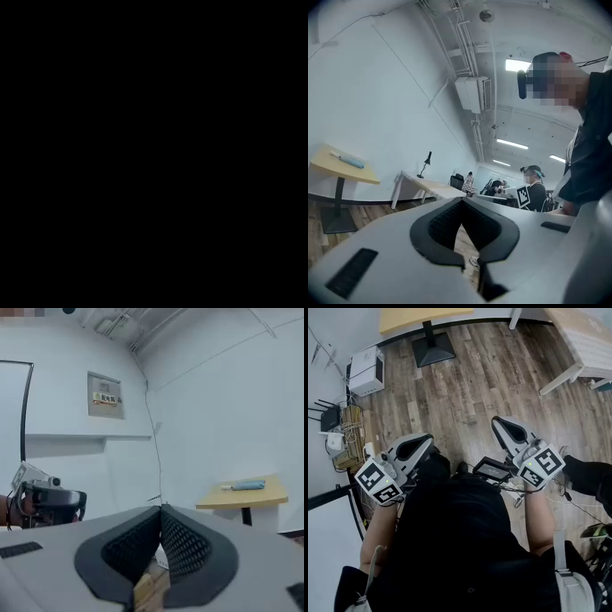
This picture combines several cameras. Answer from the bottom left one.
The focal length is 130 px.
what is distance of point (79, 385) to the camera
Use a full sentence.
The distance between the lens and point (79, 385) is 1.14 meters.
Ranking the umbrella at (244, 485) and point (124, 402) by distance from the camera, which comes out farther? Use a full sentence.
Seen from the camera, of the umbrella at (244, 485) and point (124, 402) the further one is point (124, 402).
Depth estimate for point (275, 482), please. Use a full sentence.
Point (275, 482) lies at roughly 0.77 meters from the camera.
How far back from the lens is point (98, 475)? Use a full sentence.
In this image, the depth of point (98, 475) is roughly 1.31 meters.
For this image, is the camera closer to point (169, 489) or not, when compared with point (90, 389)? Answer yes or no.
no
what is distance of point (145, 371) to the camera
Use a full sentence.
Point (145, 371) has a depth from the camera of 1.82 meters.
